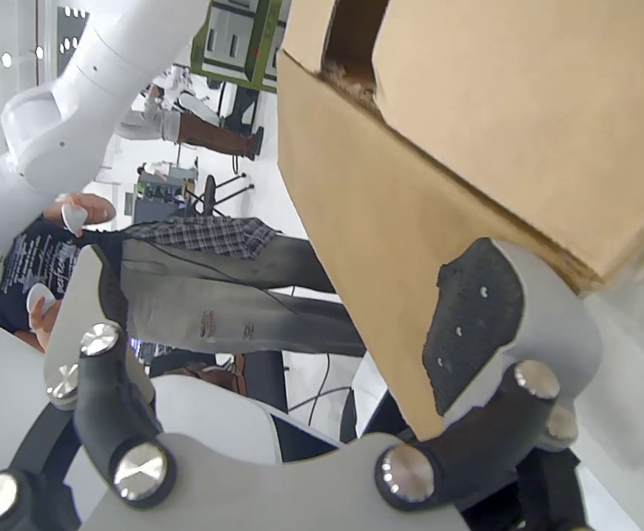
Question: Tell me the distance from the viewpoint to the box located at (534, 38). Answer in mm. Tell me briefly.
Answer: About 90 mm from the camera.

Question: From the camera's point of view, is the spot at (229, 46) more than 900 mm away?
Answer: Yes.

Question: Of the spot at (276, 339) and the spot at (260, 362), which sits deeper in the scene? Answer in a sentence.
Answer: It's the spot at (260, 362).

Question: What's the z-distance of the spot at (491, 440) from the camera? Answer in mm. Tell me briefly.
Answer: Close to 65 mm.

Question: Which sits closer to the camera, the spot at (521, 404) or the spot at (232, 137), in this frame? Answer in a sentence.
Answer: I'd say the spot at (521, 404).

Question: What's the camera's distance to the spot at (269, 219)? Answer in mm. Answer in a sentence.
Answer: The spot at (269, 219) sits about 2803 mm away.

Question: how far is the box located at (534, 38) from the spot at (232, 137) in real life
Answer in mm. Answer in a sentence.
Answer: It's about 3160 mm.

